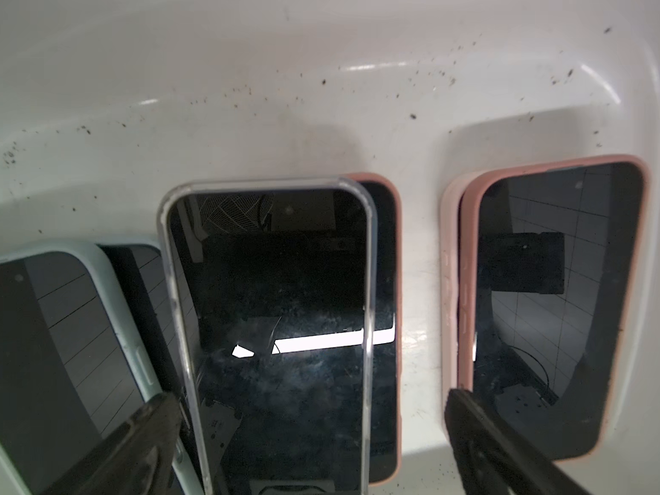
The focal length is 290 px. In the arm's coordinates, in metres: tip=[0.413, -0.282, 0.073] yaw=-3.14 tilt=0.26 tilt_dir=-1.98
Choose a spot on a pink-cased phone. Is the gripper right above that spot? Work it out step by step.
Pink-cased phone: pixel (553, 294)
Going straight down, the gripper lands at: (295, 363)
Offset right in the image ≈ 0.117 m
Offset up in the image ≈ 0.018 m
Image right, in the arm's axes = (cos(yaw), sin(yaw)) = (cos(-3.14), sin(-3.14)) = (-1.000, -0.002)
Image up, in the arm's axes = (-sin(yaw), cos(yaw)) = (0.002, -1.000)
Move = offset right × image right + offset up × image up = 0.117 × (-1.000, -0.002) + 0.018 × (0.002, -1.000) = (-0.117, -0.018) m
Target = tip + move = (0.413, -0.282) + (-0.117, -0.018) = (0.296, -0.300) m
Length of the move = √((-0.117)² + (-0.018)²) = 0.118 m
Lined up (within 0.02 m)? 0.118 ≥ 0.02, so no
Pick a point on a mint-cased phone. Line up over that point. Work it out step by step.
Mint-cased phone: pixel (13, 345)
Going straight down, the gripper lands at: (295, 363)
Offset right in the image ≈ -0.114 m
Offset up in the image ≈ 0.005 m
Image right, in the arm's axes = (cos(yaw), sin(yaw)) = (cos(-3.14), sin(-3.14)) = (-1.000, -0.002)
Image up, in the arm's axes = (-sin(yaw), cos(yaw)) = (0.002, -1.000)
Move = offset right × image right + offset up × image up = -0.114 × (-1.000, -0.002) + 0.005 × (0.002, -1.000) = (0.114, -0.005) m
Target = tip + move = (0.413, -0.282) + (0.114, -0.005) = (0.527, -0.287) m
Length of the move = √(0.114² + (-0.005)²) = 0.114 m
Already lined up (within 0.02 m)? 0.114 ≥ 0.02, so no
